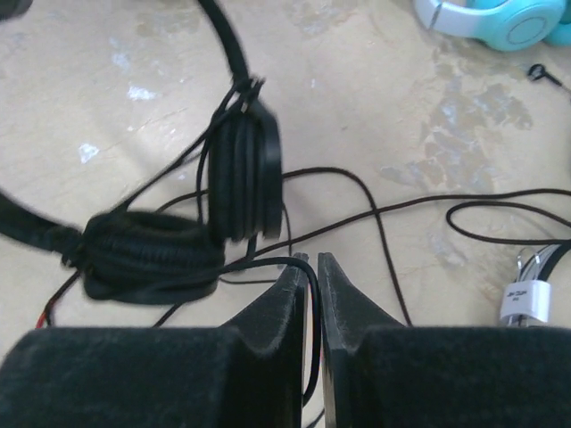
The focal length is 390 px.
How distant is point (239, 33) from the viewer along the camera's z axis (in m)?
0.379

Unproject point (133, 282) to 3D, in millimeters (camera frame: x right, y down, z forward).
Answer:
(-74, 34, 196)

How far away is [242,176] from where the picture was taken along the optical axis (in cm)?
18.5

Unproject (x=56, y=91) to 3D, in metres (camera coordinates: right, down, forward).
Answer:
(-0.205, -0.110, 0.365)

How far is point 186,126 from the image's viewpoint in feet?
1.196

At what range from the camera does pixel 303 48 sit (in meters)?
0.380

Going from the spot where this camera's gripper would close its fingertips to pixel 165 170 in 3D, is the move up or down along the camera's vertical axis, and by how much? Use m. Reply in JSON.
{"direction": "up", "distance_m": 0.056}

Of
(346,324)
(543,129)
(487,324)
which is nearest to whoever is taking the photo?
(346,324)

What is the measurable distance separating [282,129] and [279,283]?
0.277 meters

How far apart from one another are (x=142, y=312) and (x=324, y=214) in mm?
180

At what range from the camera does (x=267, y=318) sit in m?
0.083

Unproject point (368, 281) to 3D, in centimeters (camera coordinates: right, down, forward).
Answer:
(7.6, 6.2, 35.1)

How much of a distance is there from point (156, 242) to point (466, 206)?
0.292 m

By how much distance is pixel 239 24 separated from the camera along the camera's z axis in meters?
0.380

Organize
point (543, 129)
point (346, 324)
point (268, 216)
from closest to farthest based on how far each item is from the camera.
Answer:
point (346, 324) < point (268, 216) < point (543, 129)

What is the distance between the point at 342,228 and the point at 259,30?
0.208 metres

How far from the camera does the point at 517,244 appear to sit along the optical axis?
1.183ft

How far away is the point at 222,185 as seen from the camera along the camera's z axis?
188 millimetres

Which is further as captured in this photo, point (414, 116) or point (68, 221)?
point (414, 116)

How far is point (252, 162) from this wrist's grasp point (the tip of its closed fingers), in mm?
61

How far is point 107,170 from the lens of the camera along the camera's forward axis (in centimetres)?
35.7

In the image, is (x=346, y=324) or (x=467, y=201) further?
(x=467, y=201)

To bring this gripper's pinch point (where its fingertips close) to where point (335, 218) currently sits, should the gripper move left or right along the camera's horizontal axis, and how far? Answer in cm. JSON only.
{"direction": "right", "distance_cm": 3.6}

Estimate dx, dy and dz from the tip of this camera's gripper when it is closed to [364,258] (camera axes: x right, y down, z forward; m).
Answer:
(0.063, 0.023, 0.205)

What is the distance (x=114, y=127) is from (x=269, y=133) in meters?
0.231

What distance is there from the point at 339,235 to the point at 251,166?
18.8 cm
